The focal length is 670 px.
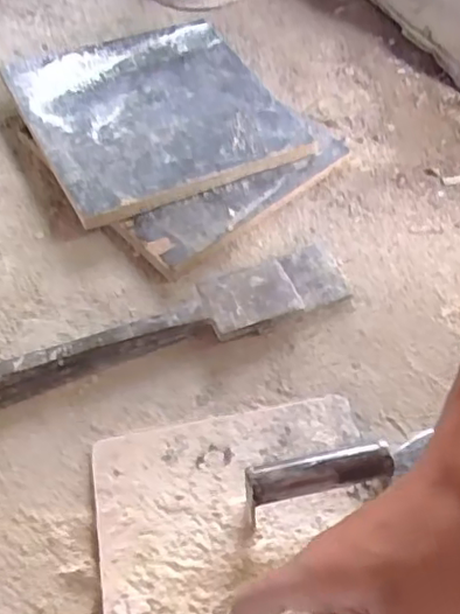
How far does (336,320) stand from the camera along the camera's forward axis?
58.5cm

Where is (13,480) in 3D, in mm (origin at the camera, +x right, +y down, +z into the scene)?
(-161, 129, 503)

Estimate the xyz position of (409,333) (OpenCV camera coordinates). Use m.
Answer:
(0.156, 0.023, 0.581)

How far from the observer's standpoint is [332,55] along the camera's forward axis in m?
0.801

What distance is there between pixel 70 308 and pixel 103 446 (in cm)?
13.2

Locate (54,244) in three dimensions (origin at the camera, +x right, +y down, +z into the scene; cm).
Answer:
(-16.1, -5.7, 61.3)

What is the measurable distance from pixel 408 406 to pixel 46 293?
322mm

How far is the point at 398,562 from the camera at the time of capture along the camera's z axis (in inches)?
11.58

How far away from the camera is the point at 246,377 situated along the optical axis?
55.6 centimetres

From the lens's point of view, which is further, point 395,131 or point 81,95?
point 395,131

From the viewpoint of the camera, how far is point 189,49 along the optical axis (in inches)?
28.87

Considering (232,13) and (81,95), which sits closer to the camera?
(81,95)

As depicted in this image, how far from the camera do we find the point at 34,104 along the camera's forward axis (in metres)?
0.660

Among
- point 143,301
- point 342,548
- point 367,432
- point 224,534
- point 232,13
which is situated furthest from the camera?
point 232,13

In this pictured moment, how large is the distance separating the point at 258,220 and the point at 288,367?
0.512 feet

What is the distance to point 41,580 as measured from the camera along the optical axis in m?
0.464

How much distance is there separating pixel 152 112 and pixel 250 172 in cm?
12.2

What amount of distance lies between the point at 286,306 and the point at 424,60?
1.360ft

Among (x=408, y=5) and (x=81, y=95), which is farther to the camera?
(x=408, y=5)

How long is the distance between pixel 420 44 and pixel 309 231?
0.318 m

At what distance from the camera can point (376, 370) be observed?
0.563 meters

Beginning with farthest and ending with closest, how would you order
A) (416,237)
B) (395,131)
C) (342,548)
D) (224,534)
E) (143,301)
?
(395,131) → (416,237) → (143,301) → (224,534) → (342,548)

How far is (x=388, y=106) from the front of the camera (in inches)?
29.52
